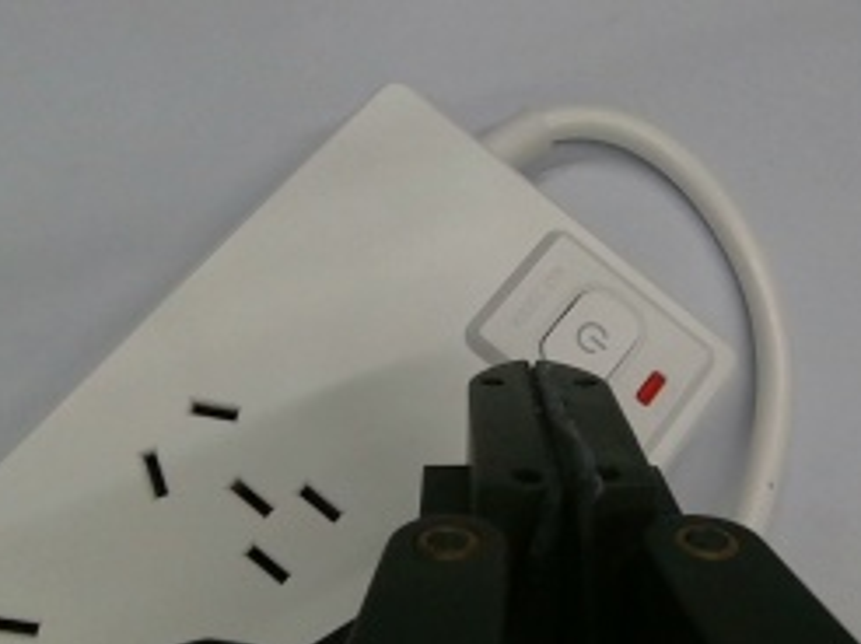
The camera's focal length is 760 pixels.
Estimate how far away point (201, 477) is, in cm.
12.3
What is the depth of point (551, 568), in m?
0.081
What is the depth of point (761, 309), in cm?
16.2
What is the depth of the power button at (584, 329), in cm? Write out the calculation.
Real size ≈ 1.3 cm
Edge pixels: (564, 313), (621, 359)
Size in pixels = √((621 − 564)² + (359 − 313)²) = 73 px
Distance from the camera = focal length × real size ÷ size in pixels = 760 × 1.3 ÷ 73 = 13.5 cm
